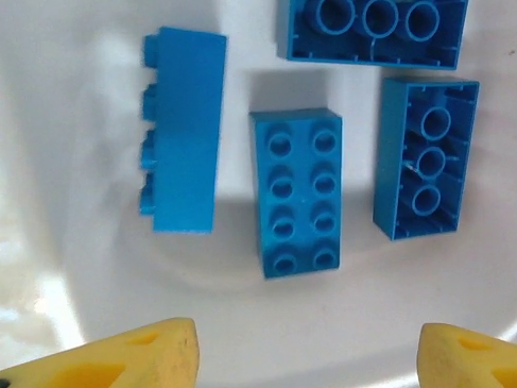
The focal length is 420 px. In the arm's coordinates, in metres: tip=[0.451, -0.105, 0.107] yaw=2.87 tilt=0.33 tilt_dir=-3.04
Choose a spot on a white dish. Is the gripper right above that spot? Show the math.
White dish: at (101, 24)
Where the gripper would land: (243, 202)
Offset right in the picture ≈ -0.044 m
Offset up in the picture ≈ 0.070 m
Picture right, in the arm's axes = (cos(yaw), sin(yaw)) = (cos(2.87), sin(2.87)) = (-0.963, 0.268)
Picture up, in the arm's axes = (-sin(yaw), cos(yaw)) = (-0.268, -0.963)
Move = offset right × picture right + offset up × picture up = -0.044 × (-0.963, 0.268) + 0.070 × (-0.268, -0.963) = (0.024, -0.079) m
Target = tip + move = (0.451, -0.105) + (0.024, -0.079) = (0.475, -0.184) m
Distance to move = √(0.024² + (-0.079)²) = 0.083 m
Lined up (within 0.02 m)? 0.083 ≥ 0.02, so no
